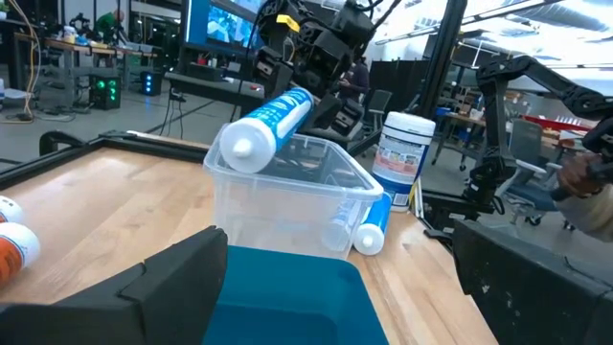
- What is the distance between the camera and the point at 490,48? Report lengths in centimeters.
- 513.8 centimeters.
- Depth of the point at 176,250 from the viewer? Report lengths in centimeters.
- It's 8.1 centimeters away.
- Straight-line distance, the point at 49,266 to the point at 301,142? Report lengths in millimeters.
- It's about 369 millimeters.
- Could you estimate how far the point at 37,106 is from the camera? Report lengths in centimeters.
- I'd say 372.7 centimeters.
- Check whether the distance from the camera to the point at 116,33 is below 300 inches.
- yes
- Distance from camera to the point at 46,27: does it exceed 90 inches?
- yes
